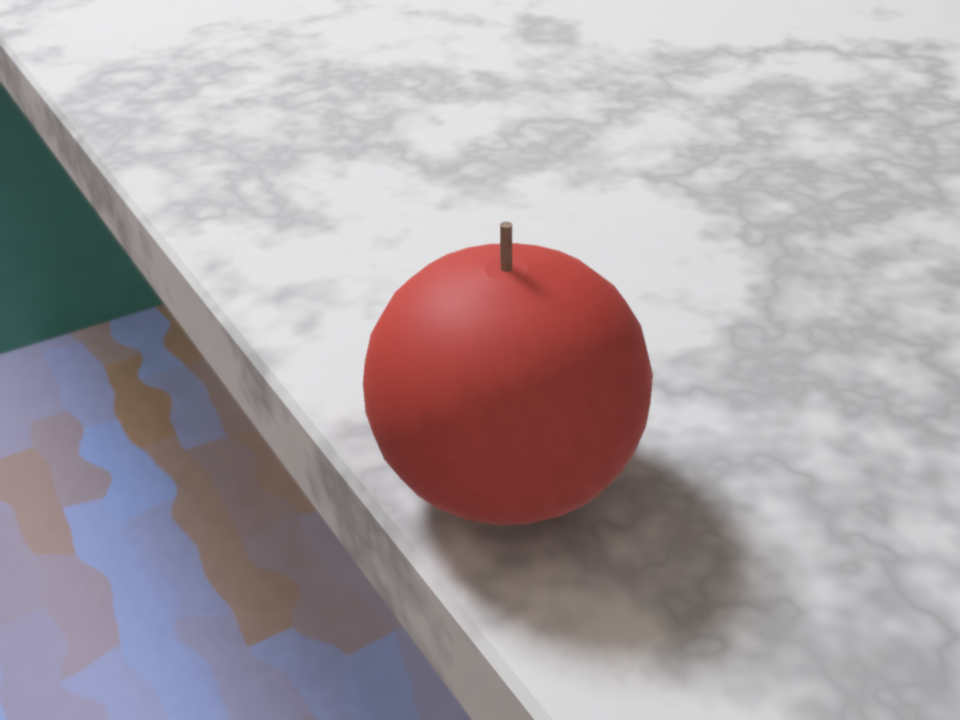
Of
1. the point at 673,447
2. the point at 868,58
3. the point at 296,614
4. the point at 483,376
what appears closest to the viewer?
the point at 483,376

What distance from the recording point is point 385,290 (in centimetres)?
34.3

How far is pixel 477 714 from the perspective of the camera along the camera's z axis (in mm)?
250

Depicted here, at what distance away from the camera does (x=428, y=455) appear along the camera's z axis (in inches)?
9.26

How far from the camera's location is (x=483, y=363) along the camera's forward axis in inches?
8.97

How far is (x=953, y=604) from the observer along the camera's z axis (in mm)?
241

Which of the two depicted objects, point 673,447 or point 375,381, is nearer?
point 375,381

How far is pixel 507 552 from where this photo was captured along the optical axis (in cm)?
25.6

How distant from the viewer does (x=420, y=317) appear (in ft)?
0.78

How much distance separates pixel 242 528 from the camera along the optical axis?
1345 millimetres

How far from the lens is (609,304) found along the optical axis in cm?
24.2

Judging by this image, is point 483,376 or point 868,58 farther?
point 868,58

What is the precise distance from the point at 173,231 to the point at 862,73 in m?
0.27

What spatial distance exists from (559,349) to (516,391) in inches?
0.47

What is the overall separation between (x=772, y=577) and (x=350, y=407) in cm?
11.1

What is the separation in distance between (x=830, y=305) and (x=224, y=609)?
102.2 centimetres

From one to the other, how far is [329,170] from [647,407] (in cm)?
19.6

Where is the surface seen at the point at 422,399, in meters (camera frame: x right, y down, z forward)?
(-0.011, 0.008, 0.232)

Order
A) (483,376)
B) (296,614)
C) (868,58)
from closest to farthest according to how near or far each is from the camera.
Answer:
(483,376)
(868,58)
(296,614)

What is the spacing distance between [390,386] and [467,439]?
0.02m

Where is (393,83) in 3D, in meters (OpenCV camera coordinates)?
(-0.034, -0.108, 0.468)

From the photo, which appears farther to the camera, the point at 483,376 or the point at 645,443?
the point at 645,443

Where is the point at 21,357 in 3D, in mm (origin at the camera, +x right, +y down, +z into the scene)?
(-626, -3, 1629)
